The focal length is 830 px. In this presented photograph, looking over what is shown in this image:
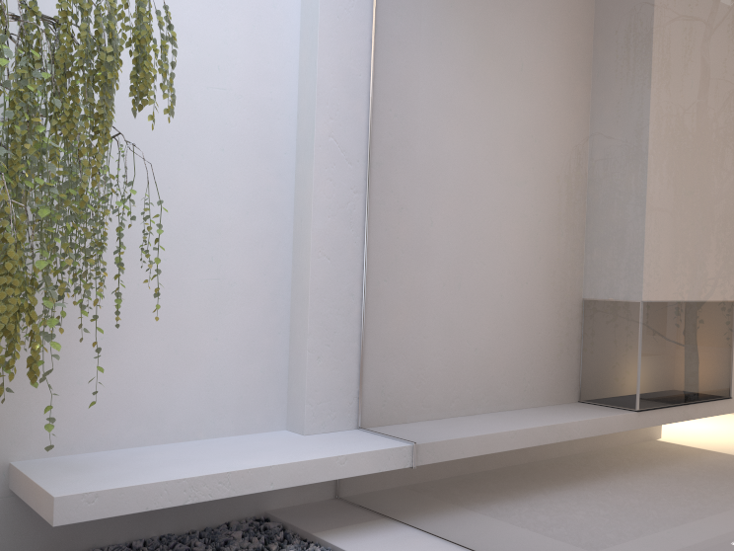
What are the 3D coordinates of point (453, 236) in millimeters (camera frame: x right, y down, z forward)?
(375, -171, 3655)

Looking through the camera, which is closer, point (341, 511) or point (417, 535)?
point (417, 535)

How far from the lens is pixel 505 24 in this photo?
3.40 m

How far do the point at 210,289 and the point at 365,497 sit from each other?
4.13ft

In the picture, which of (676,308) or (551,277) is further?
(551,277)

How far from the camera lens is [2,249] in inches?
87.5

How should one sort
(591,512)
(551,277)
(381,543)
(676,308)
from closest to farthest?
(676,308), (591,512), (551,277), (381,543)

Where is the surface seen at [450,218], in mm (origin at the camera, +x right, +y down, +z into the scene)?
(363, -250, 3677)

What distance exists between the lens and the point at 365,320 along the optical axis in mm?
4256

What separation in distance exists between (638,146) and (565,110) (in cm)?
41

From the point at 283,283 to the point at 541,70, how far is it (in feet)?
5.65

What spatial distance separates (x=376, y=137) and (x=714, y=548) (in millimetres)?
2592

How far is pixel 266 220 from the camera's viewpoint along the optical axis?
4.23 m

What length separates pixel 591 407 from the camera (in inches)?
114

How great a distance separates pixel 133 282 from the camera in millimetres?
3928

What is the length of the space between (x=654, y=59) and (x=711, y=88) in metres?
0.28

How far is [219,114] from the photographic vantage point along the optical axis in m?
4.10

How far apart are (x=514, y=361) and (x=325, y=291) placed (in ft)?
4.00

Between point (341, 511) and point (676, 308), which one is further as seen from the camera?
point (341, 511)

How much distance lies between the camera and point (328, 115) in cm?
417

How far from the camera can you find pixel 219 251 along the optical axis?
4114 mm

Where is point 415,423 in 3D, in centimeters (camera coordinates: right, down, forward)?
(24, 68, 385)

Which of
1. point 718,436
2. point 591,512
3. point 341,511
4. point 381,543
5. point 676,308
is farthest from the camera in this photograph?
point 341,511
